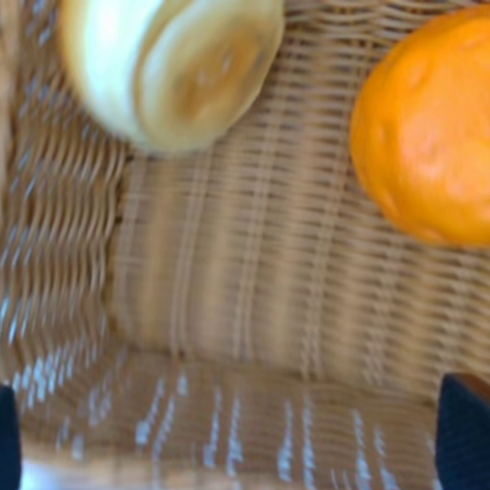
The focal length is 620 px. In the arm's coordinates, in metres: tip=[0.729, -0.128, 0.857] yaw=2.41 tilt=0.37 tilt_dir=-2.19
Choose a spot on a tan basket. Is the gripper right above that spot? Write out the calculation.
Tan basket: pixel (211, 323)
Where the gripper would land: (230, 320)
Offset right in the picture: about -0.008 m
Offset up in the picture: about -0.002 m
Picture right, in the arm's axes = (cos(yaw), sin(yaw)) = (cos(2.41), sin(2.41)) = (-0.744, 0.668)
Picture up, in the arm's axes = (-sin(yaw), cos(yaw)) = (-0.668, -0.744)
Move = offset right * picture right + offset up * picture up = -0.008 * (-0.744, 0.668) + (-0.002) * (-0.668, -0.744) = (0.007, -0.004) m
Target = tip + move = (0.729, -0.128) + (0.007, -0.004) = (0.736, -0.132) m
Distance to move = sqrt(0.007^2 + (-0.004)^2) = 0.008 m
Lined up (within 0.02 m)? 0.008 < 0.02, so yes
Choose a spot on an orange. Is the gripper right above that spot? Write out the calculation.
Orange: pixel (444, 142)
Where the gripper would land: (230, 320)
Offset right in the picture: about 0.068 m
Offset up in the picture: about 0.062 m
Picture right, in the arm's axes = (cos(yaw), sin(yaw)) = (cos(2.41), sin(2.41)) = (-0.744, 0.668)
Picture up, in the arm's axes = (-sin(yaw), cos(yaw)) = (-0.668, -0.744)
Move = offset right * picture right + offset up * picture up = 0.068 * (-0.744, 0.668) + 0.062 * (-0.668, -0.744) = (-0.092, -0.001) m
Target = tip + move = (0.729, -0.128) + (-0.092, -0.001) = (0.637, -0.129) m
Distance to move = sqrt((-0.092)^2 + (-0.001)^2) = 0.092 m
Lined up (within 0.02 m)? 0.092 >= 0.02, so no
